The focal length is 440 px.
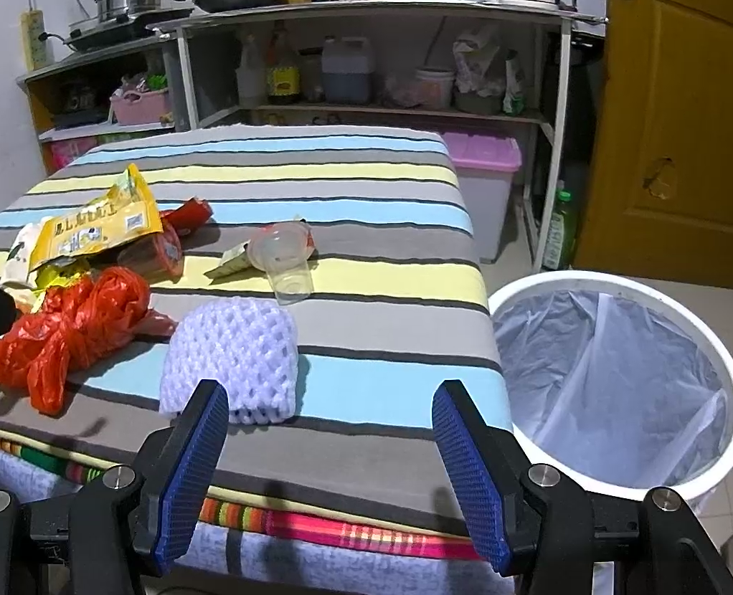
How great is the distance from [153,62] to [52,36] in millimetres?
553

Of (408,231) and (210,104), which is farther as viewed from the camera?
(210,104)

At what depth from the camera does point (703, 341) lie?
1.003 feet

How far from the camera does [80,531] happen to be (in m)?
0.057

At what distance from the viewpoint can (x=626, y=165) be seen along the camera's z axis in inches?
39.87

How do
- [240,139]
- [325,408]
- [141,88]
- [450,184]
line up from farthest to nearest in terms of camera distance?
[141,88] > [240,139] > [450,184] > [325,408]

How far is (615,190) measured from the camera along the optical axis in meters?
1.060

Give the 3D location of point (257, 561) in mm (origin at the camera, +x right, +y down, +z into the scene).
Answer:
(-44, 114, 160)

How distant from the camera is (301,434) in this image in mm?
199

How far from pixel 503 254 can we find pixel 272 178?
3.268 feet

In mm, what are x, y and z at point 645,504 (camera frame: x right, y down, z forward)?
(56, 41, 68)

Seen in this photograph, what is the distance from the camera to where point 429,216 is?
38.2cm

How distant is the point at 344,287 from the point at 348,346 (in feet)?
0.190

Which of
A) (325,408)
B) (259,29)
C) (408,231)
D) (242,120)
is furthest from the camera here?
(242,120)

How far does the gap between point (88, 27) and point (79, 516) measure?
1.636m

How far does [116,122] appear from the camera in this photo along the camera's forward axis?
1184mm

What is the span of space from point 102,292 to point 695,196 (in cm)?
140.3

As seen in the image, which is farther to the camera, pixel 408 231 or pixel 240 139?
pixel 240 139

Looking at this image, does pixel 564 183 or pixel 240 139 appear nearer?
pixel 240 139

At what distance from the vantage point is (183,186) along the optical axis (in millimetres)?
458

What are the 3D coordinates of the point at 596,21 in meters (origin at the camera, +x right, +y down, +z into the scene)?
(0.541, -0.611, 0.757)

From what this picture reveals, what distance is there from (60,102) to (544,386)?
1757 millimetres

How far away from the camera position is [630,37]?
81.3cm
